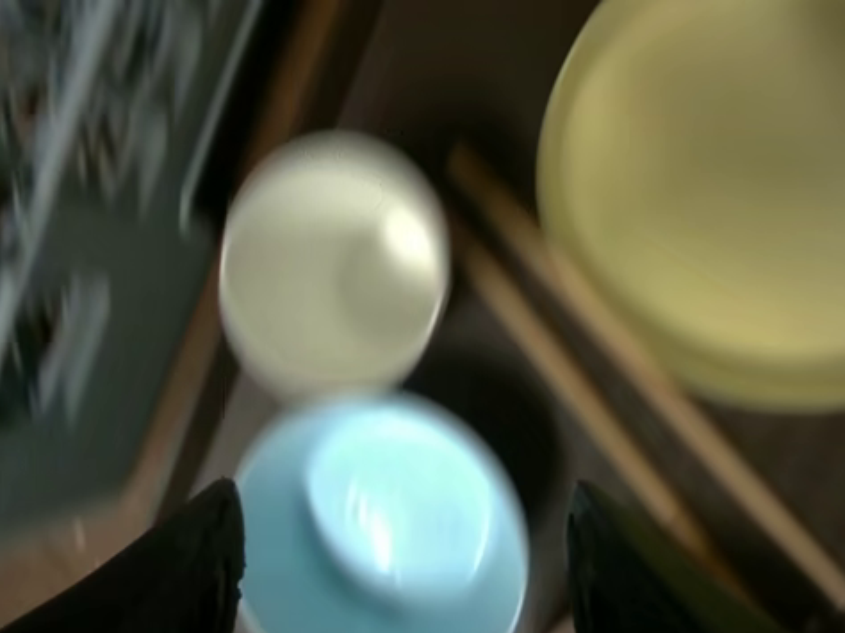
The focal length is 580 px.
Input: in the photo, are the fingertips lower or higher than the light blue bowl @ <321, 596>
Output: Higher.
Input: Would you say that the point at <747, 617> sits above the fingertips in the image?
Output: No.
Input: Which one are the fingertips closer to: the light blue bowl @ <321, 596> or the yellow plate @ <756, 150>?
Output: The light blue bowl.
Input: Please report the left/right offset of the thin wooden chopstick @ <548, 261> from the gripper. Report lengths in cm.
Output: 6.4 centimeters to the right.
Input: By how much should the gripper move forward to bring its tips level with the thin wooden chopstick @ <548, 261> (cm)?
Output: 16.8 centimeters.
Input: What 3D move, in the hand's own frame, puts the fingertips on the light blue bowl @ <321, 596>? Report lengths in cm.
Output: 3.5 centimeters to the left / 15.2 centimeters down / 11.4 centimeters forward.
